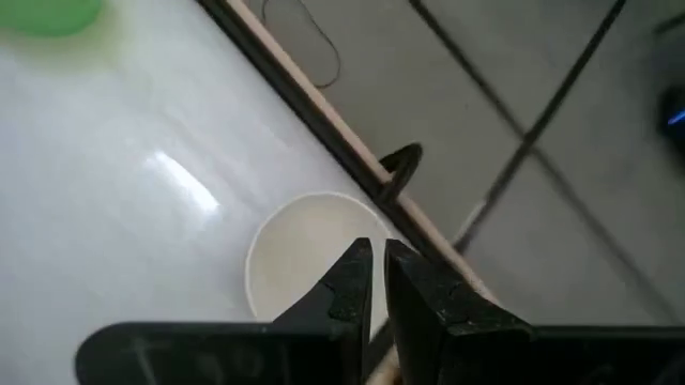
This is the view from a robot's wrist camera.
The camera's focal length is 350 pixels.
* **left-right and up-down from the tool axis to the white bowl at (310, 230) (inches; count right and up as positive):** -2.0, -5.1
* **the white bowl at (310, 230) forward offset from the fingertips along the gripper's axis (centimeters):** 27.4
